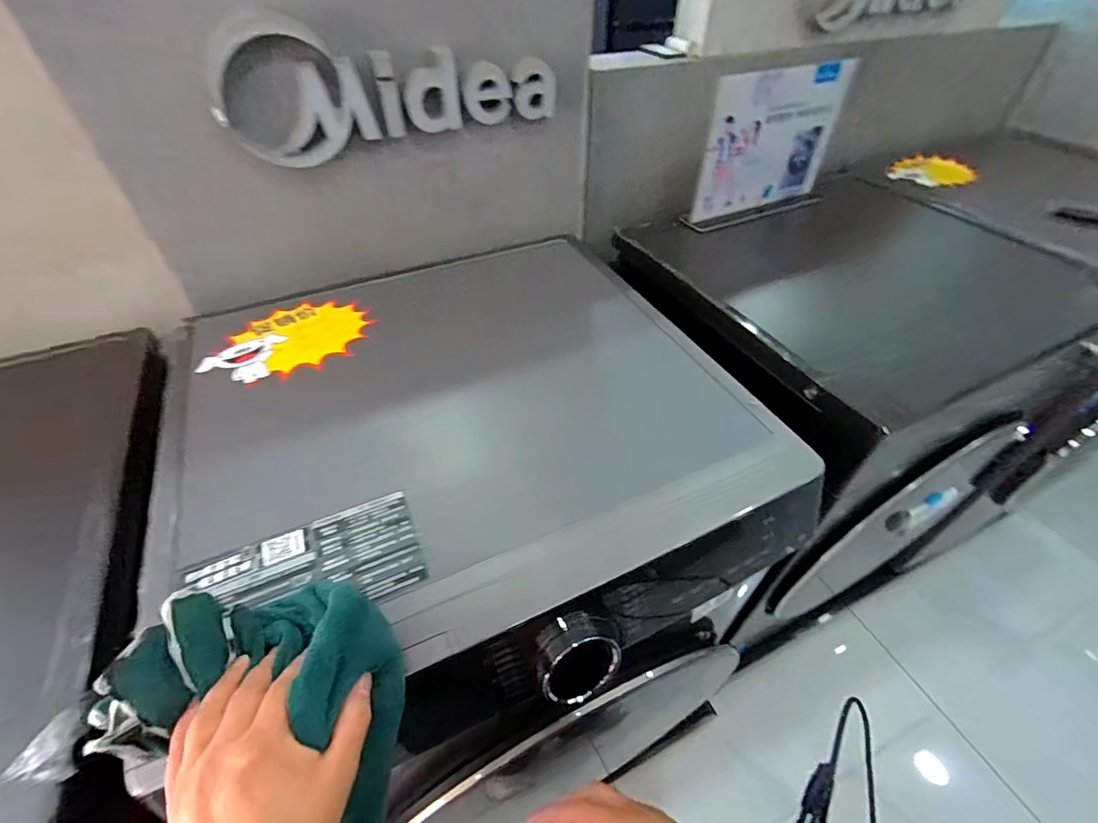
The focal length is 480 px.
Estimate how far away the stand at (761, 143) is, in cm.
80.9
